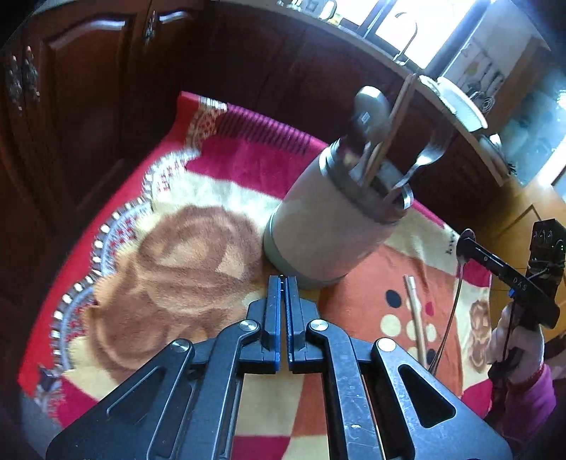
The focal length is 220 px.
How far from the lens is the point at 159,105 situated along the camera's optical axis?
2.255 ft

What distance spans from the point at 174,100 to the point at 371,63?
863mm

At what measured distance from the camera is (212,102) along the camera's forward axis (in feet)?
0.88

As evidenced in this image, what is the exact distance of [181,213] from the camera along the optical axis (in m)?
0.22

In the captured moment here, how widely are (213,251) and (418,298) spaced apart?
311 mm

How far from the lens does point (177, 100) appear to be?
0.26 meters

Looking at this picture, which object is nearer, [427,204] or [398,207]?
[398,207]

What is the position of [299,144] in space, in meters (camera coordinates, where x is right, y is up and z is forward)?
(0.027, 0.122, 0.289)

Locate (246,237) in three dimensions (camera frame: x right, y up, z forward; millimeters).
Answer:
(-36, -7, 229)

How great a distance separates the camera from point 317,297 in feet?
0.73

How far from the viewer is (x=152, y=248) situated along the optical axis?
0.18 meters

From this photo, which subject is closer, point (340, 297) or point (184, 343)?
point (184, 343)

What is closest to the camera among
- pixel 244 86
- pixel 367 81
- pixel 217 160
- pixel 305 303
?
pixel 305 303

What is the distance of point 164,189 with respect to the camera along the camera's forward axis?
225 mm

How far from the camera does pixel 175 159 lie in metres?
0.26

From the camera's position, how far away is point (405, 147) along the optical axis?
2.788ft

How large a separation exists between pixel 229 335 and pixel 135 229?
0.17 m

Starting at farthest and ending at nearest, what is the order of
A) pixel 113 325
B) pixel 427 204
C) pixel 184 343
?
pixel 427 204, pixel 113 325, pixel 184 343

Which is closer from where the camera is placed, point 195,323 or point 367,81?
point 195,323

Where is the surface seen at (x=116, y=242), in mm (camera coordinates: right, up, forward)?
(-161, -10, 170)

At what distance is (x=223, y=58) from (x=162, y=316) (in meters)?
1.00

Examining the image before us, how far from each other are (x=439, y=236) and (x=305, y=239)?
0.34 meters

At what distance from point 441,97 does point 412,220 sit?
78.7 cm
